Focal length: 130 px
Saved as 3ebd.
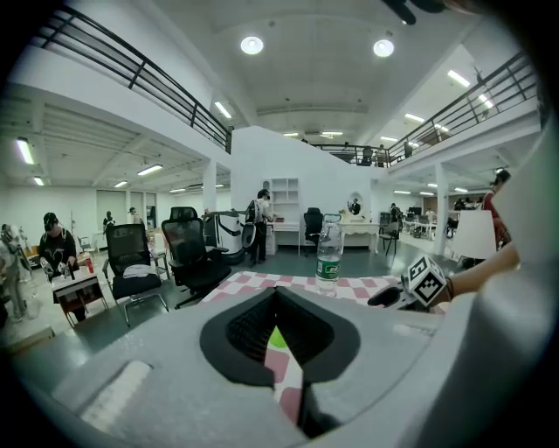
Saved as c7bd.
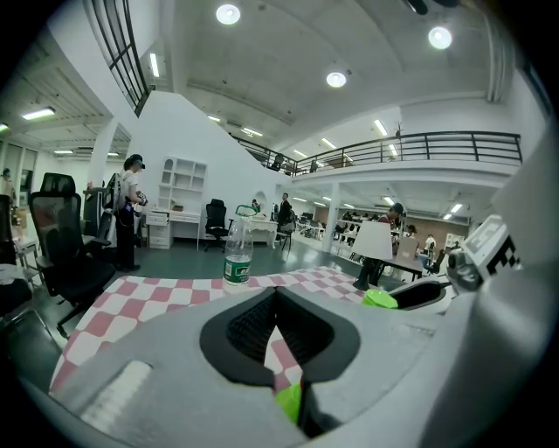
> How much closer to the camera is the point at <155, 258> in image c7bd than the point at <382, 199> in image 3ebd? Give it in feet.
10.4 ft
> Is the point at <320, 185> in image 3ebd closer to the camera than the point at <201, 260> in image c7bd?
No
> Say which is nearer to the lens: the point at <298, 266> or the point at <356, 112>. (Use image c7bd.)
The point at <298, 266>
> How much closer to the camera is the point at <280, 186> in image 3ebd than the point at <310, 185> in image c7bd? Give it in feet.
5.5 ft
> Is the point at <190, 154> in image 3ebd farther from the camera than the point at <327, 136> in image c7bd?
No
